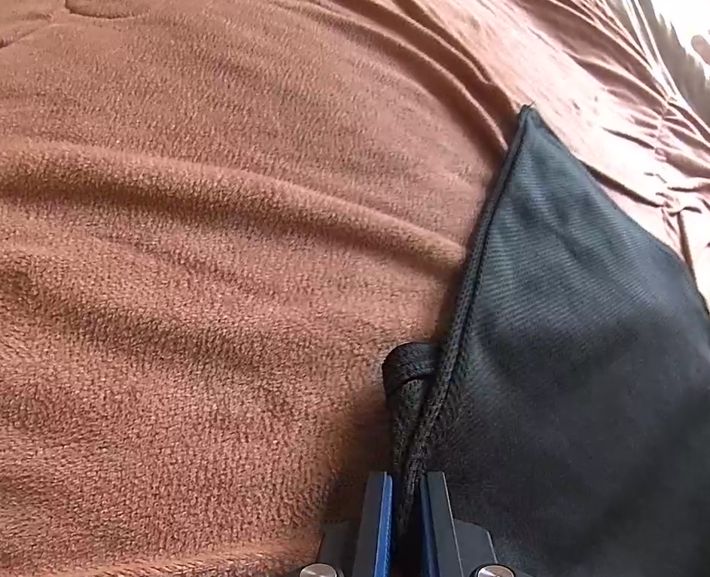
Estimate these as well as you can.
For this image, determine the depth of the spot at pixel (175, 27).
Approximately 18.0 centimeters.
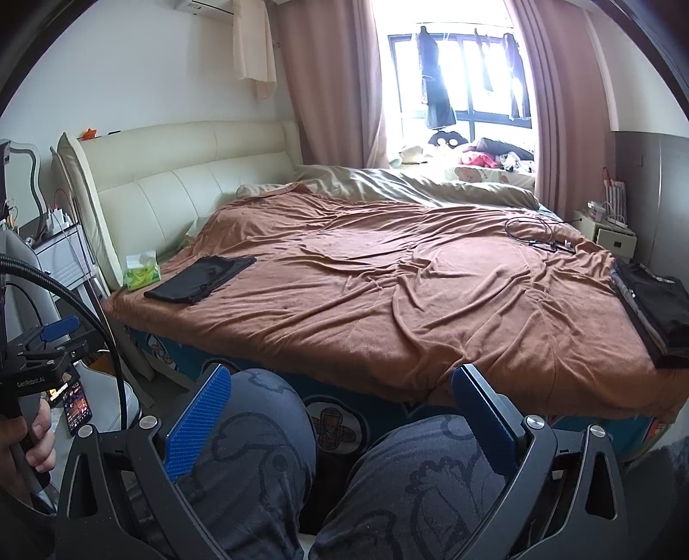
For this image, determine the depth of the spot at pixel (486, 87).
Approximately 146.6 centimeters.
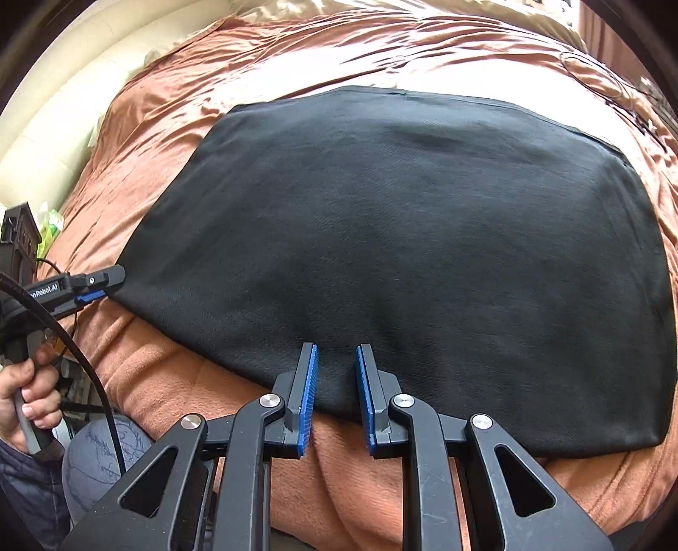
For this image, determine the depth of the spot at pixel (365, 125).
Approximately 19.6 centimeters.
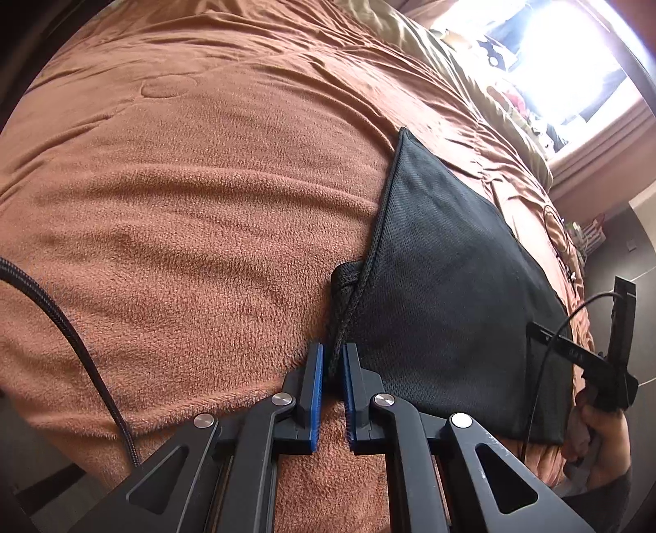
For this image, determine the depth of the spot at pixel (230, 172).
Approximately 12.5 centimeters.
